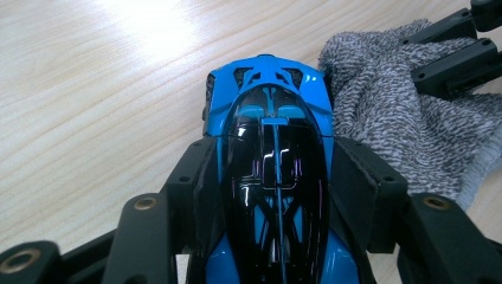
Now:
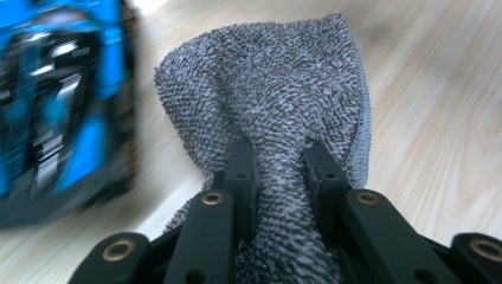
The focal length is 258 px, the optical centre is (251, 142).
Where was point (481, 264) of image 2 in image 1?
on the gripper
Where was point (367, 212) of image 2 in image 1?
on the gripper
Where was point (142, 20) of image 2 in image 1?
hidden
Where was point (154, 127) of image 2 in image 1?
hidden
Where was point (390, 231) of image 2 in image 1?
on the gripper
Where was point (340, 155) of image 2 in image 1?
out of view
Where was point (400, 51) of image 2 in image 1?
out of view
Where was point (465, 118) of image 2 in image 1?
out of view
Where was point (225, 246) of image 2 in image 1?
on the gripper
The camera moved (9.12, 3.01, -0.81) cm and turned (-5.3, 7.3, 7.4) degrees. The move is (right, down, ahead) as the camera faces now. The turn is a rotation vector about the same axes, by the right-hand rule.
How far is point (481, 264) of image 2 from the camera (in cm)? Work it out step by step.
Same point in image 1: it moves with the camera, so can't triangulate
Depth ≈ 5.0 cm
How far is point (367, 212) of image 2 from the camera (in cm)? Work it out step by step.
Same point in image 1: it moves with the camera, so can't triangulate
Depth ≈ 6.4 cm
